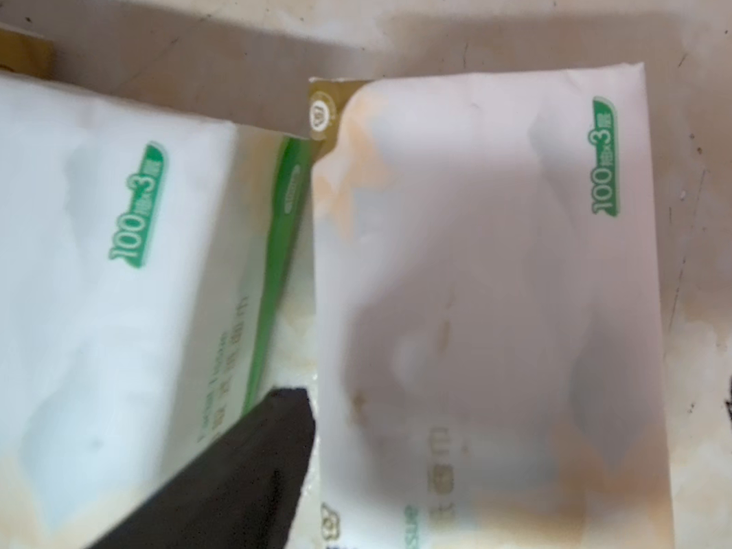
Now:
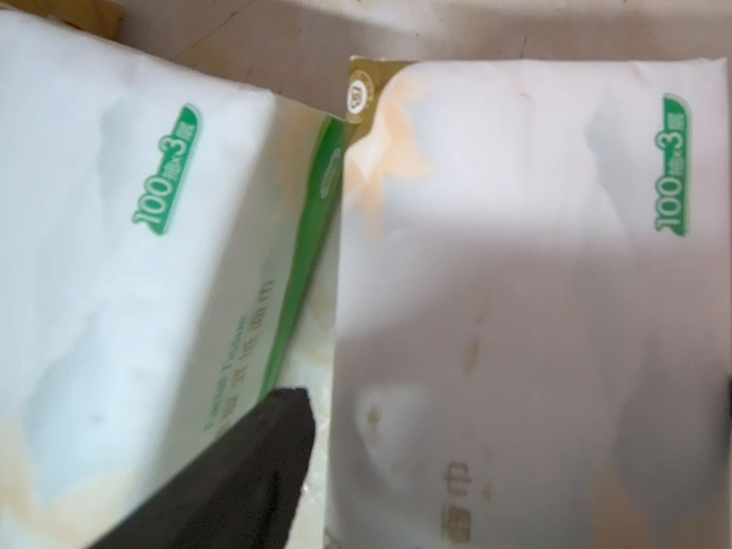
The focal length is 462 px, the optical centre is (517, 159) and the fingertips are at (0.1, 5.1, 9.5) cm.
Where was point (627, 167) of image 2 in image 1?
[566, 163]
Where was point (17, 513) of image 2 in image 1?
[25, 542]
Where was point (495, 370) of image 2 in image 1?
[464, 347]
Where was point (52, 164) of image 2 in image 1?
[17, 213]
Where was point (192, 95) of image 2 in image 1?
[155, 132]
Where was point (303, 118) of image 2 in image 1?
[263, 142]
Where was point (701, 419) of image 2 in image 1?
[641, 367]
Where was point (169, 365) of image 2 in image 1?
[161, 386]
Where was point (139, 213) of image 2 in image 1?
[115, 249]
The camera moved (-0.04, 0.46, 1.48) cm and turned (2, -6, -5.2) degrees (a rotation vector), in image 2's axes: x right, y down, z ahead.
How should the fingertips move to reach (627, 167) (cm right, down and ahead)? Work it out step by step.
Match in image 1: (566, 163)
Lens distortion: small
With the camera's turn undone = (566, 163) rotated by (-2, 6, 5.2) degrees = (614, 186)
Disparity in y = 186 - 167 = 19 px
Pixels from centre = 186 - 159 = 27 px
Depth = (focal length × move down - pixels from centre × move ahead) / disparity = (462 × 0.46 - 27 × 1.48) / 19 = (212.52 - 39.96) / 19 = 172.56 / 19 = 9.1 cm
Right of the camera = (x - centre x) × depth / focal length = (627 - 517) × 9.1 / 462 = 2.2 cm
Down from the camera = (y - centre y) × depth / focal length = (167 - 159) × 9.1 / 462 = 0.2 cm
From the fingertips = (right, down, depth) - fingertips = (2.2, 0.2, 9.1) - (0.1, 5.1, 9.5) = (2.1, -4.9, -0.4) cm
Is that point where the fingertips would close? no
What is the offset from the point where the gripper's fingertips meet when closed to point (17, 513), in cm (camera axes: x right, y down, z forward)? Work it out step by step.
Match in image 1: (25, 542)
Lens distortion: small
With the camera's turn undone = (25, 542) rotated by (-2, 6, 5.2) degrees = (78, 488)
Disparity in x = 78 - 17 = 61 px
Pixels from centre = 78 - 517 = -439 px
Depth = (focal length × move right - pixels from centre × move ahead) / disparity = (462 × (-0.04) - (-439) × 1.48) / 61 = (-18.48 - (-649.72)) / 61 = 631.24 / 61 = 10.3 cm
Right of the camera ≈ -11.2 cm
Down from the camera ≈ 7.3 cm
From the fingertips = (right, down, depth) - fingertips = (-11.2, 7.3, 10.3) - (0.1, 5.1, 9.5) = (-11.3, 2.2, 0.8) cm
Is that point where the fingertips would close? no
